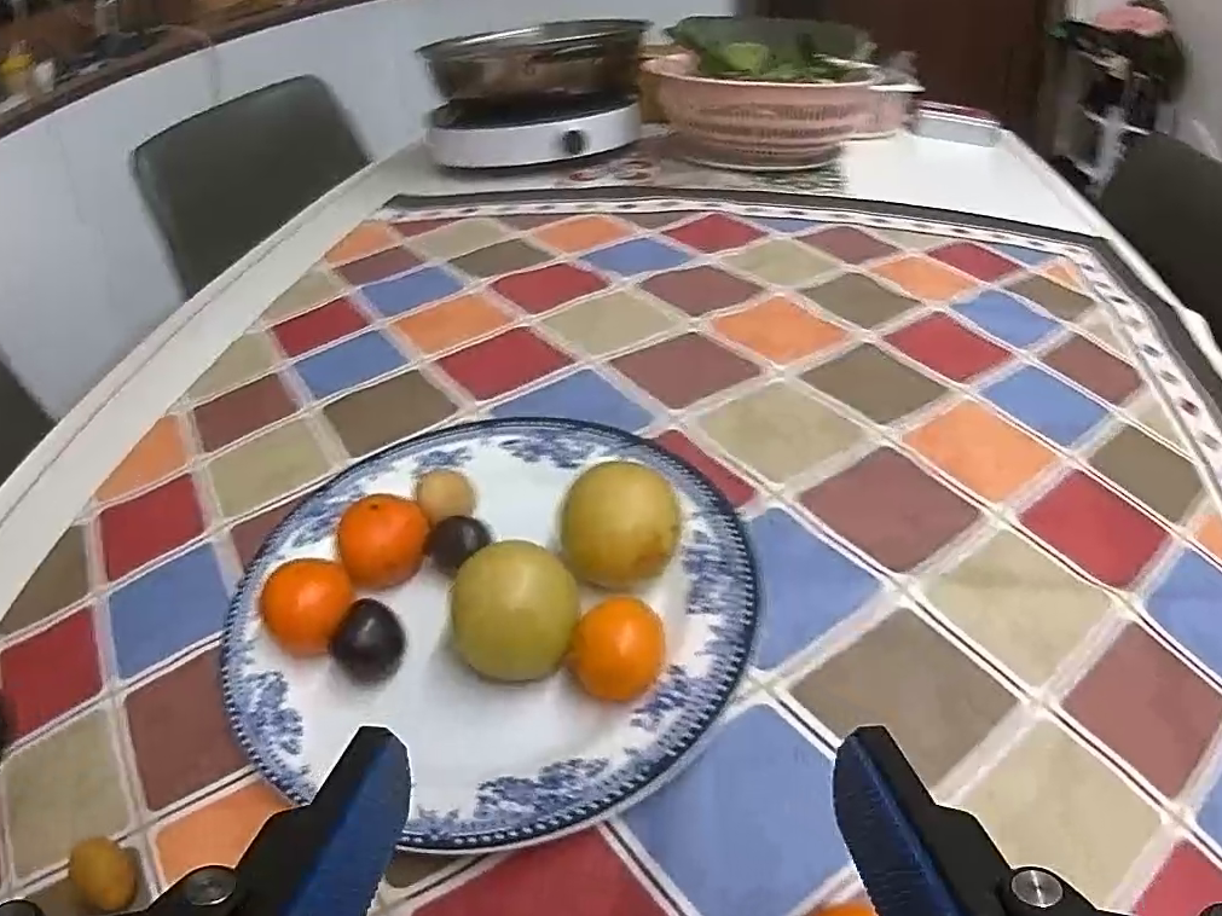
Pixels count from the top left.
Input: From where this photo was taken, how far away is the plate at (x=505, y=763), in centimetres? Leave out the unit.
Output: 23.9
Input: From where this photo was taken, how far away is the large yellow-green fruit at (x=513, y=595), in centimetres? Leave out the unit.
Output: 24.8
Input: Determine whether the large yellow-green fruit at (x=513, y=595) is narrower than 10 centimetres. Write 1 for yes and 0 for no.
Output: 1
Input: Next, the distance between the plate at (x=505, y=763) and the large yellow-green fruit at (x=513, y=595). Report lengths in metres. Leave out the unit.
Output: 0.057
